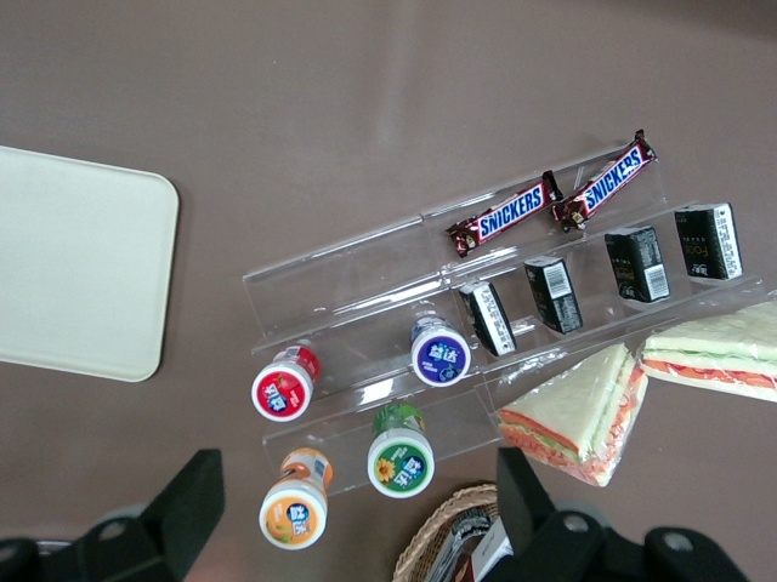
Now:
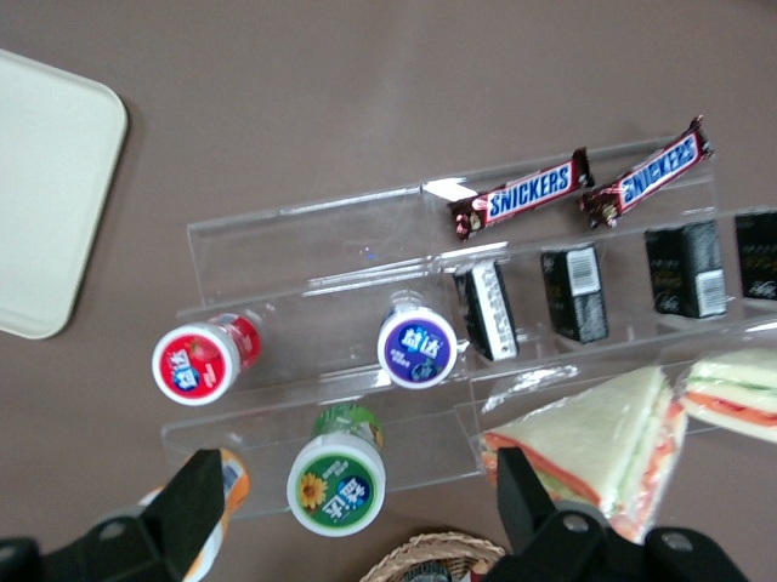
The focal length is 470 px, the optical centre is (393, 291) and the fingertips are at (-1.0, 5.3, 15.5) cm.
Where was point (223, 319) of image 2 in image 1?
[290, 352]
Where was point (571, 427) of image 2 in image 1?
[558, 400]
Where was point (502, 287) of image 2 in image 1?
[497, 301]
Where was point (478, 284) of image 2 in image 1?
[479, 301]
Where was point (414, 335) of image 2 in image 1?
[437, 349]
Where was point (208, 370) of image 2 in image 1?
[292, 395]
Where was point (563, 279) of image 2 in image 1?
[543, 287]
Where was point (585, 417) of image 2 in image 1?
[568, 391]
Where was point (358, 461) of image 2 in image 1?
[413, 446]
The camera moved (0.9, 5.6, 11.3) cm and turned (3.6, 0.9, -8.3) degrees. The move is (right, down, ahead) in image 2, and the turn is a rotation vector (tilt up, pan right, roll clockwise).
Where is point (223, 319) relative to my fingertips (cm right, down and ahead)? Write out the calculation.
Same point in image 1: (290, 352)
Lens distortion: small
With the camera's turn undone = (290, 352) rotated by (-3.6, -0.9, 8.3) degrees = (271, 366)
Disparity in x = 271 − 223 = 48 px
Pixels from centre = 271 − 393 = -122 px
Depth = (focal length × move right − pixels from centre × move ahead) / disparity = (470 × 0.9 − (-122) × 11.3) / 48 = (423 − (-1378.6)) / 48 = 1801.6 / 48 = 37.5 cm
Right of the camera = (x − centre x) × depth / focal length = (223 − 393) × 37.5 / 470 = -13.6 cm
Down from the camera = (y − centre y) × depth / focal length = (319 − 291) × 37.5 / 470 = 2.2 cm
Offset = (right, down, depth) − fingertips = (-13.6, 2.2, 37.5) − (-1.0, 5.3, 15.5) = (-12.6, -3.1, 22.0) cm
Would the fingertips close on that exact spot? no
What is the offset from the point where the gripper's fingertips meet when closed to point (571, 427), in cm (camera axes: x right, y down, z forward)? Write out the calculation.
Same point in image 1: (558, 400)
Lens distortion: small
With the camera's turn undone = (558, 400) rotated by (-3.6, -0.9, 8.3) degrees = (533, 454)
Disparity in x = 533 − 571 = -38 px
Pixels from centre = 533 − 393 = 140 px
Depth = (focal length × move right − pixels from centre × move ahead) / disparity = (470 × 0.9 − 140 × 11.3) / (-38) = (423 − 1582) / (-38) = -1159 / (-38) = 30.5 cm
Right of the camera = (x − centre x) × depth / focal length = (571 − 393) × 30.5 / 470 = 11.6 cm
Down from the camera = (y − centre y) × depth / focal length = (427 − 291) × 30.5 / 470 = 8.8 cm
Offset = (right, down, depth) − fingertips = (11.6, 8.8, 30.5) − (-1.0, 5.3, 15.5) = (12.6, 3.5, 15.0) cm
Would the fingertips close on that exact spot? no
